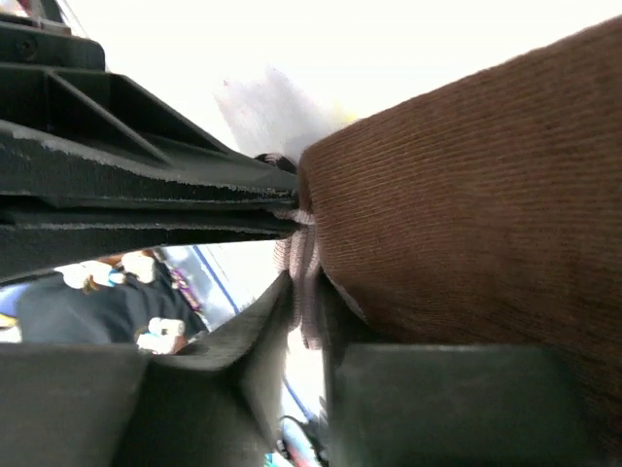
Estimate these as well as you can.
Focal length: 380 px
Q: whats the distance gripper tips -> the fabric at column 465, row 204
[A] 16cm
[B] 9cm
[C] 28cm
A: B
